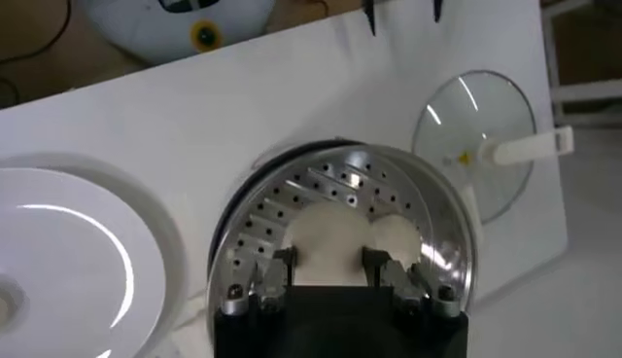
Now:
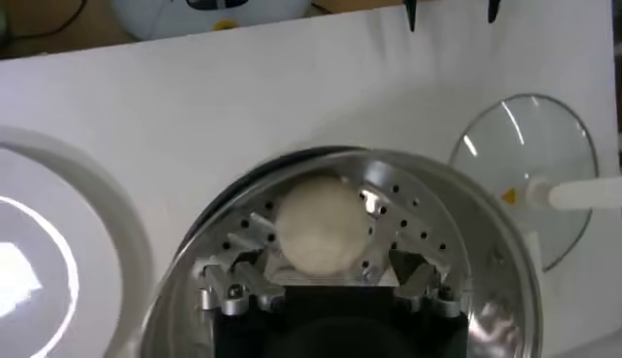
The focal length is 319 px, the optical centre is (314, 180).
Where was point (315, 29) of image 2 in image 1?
[291, 41]
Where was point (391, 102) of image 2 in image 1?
[360, 93]
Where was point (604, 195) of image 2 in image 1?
[535, 148]
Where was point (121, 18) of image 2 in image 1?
[102, 30]
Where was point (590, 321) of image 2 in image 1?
[539, 249]
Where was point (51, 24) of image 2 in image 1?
[35, 43]
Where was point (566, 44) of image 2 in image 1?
[500, 25]
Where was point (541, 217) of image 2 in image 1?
[493, 171]
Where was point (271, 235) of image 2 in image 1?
[281, 213]
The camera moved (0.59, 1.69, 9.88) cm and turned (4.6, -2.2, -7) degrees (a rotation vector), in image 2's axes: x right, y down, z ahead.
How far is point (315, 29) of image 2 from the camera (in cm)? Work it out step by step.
Same point in image 1: (291, 41)
Lens distortion: small
Corrected for the turn = (291, 41) rotated by (-4.6, 2.2, 7) degrees = (319, 70)
Disparity in y = 70 - 29 = 41 px
Pixels from centre = 70 - 180 = -110 px
Depth = (focal length * move down - pixels from centre * move ahead) / disparity = (319 * 1.69 - (-110) * 9.88) / 41 = (539.11 - (-1086.8)) / 41 = 1625.91 / 41 = 39.7 cm
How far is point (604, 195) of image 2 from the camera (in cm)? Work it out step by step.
Same point in image 1: (535, 148)
Lens distortion: small
Corrected for the turn = (535, 148) rotated by (-4.6, 2.2, 7) degrees = (554, 202)
Disparity in x = 554 - 604 = -50 px
Pixels from centre = 554 - 314 = 240 px
Depth = (focal length * move right - pixels from centre * move ahead) / disparity = (319 * 0.59 - 240 * 9.88) / (-50) = (188.21 - 2371.2) / (-50) = -2182.99 / (-50) = 43.7 cm
